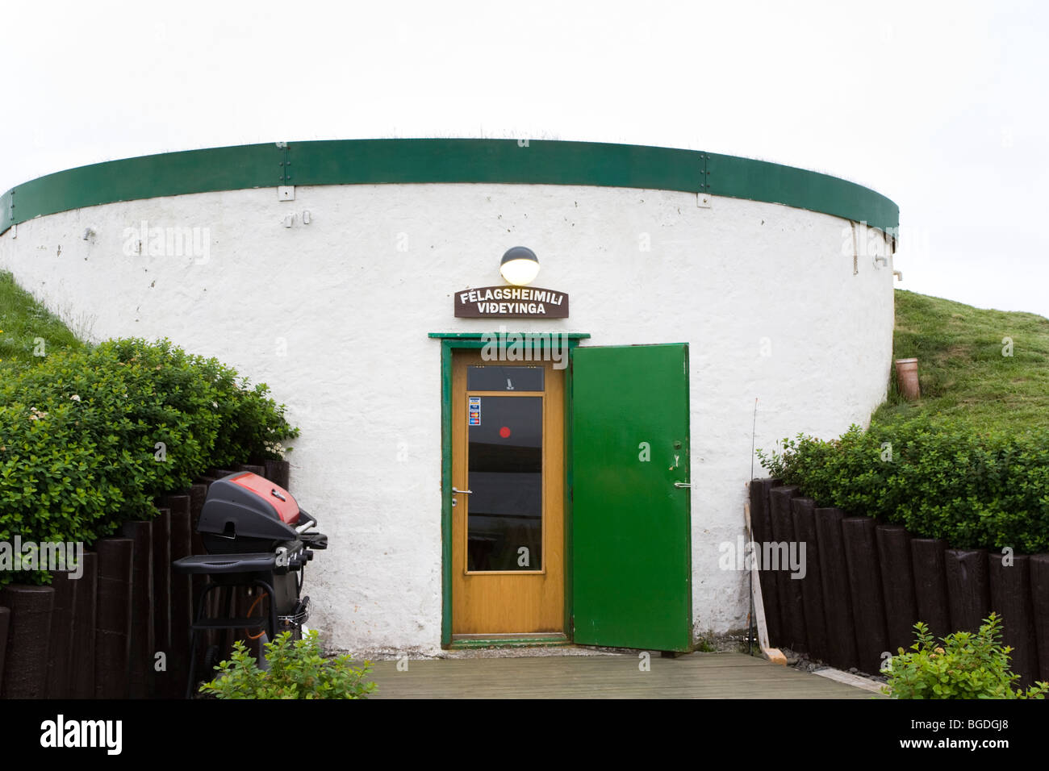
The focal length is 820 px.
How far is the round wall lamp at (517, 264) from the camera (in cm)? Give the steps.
Opposite edges: (499, 266), (540, 266)
Physical size ≈ 29.5 cm
Apparent size = 540 - 499 = 41 px
Distance from the camera = focal length · physical size / apparent size = 820 · 29.5 / 41 = 590.0 cm
